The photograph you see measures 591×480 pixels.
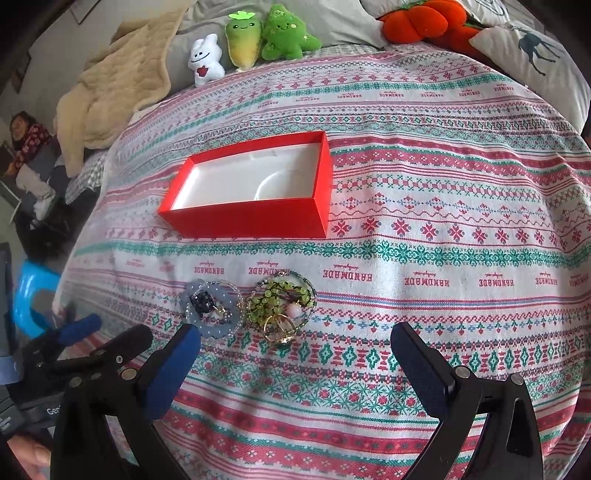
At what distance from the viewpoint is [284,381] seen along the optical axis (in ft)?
0.499

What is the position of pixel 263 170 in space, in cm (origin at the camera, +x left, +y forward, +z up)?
(3.5, 22.1, 9.3)

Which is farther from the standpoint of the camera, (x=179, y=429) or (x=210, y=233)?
(x=210, y=233)

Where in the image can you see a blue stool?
[30,293]

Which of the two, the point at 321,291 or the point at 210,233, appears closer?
the point at 321,291

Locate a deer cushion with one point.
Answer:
[535,55]

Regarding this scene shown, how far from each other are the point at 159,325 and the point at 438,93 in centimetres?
51.1

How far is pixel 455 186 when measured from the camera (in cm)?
18.8

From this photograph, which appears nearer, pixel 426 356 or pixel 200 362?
pixel 426 356

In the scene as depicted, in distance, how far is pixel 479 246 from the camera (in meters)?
0.160

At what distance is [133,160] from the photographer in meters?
0.429

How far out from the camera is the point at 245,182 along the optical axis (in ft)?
0.726

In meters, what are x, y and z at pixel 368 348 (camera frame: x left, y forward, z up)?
(-0.054, 0.156, -0.066)

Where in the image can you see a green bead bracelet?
(280, 300)

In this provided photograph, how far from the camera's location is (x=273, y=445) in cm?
13.0

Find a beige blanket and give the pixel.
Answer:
[110, 92]

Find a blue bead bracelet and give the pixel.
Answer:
(215, 309)

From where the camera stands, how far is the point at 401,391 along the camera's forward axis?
132 millimetres

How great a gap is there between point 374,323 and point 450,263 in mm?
85

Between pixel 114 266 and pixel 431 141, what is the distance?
47.9cm

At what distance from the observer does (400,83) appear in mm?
266

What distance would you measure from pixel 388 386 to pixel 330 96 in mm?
398

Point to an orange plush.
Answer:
(417,18)
